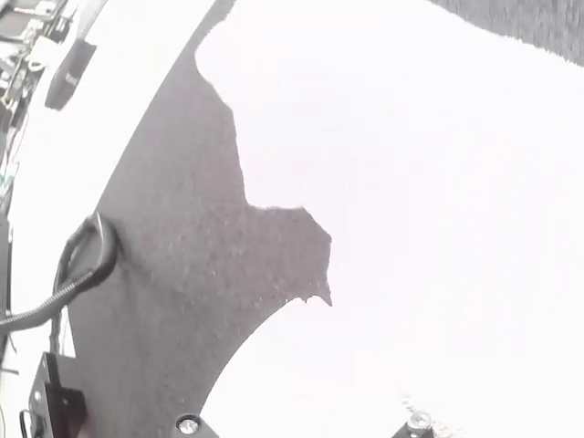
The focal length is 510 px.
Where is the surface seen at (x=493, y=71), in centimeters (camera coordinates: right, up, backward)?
(7.7, 6.2, -17.8)

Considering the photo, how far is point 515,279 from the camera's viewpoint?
145mm

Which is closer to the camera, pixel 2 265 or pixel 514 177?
pixel 514 177

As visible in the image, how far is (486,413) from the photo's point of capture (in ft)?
0.441

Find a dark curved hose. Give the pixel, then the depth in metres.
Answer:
(105, 251), 0.363 metres

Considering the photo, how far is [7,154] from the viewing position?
1.722 m

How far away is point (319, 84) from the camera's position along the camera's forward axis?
0.817ft

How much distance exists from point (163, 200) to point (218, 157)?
0.069m

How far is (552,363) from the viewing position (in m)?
0.125

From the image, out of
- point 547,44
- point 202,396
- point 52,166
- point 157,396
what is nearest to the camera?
point 547,44

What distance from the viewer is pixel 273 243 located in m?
0.249

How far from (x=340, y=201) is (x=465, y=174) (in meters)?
0.055

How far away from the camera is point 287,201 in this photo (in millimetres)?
248

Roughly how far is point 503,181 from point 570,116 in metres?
0.036

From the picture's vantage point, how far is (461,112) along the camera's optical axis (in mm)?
184

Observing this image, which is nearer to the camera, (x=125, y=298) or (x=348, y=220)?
(x=348, y=220)

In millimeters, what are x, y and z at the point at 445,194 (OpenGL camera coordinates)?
(52, 12, -173)

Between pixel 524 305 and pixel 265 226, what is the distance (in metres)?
0.148
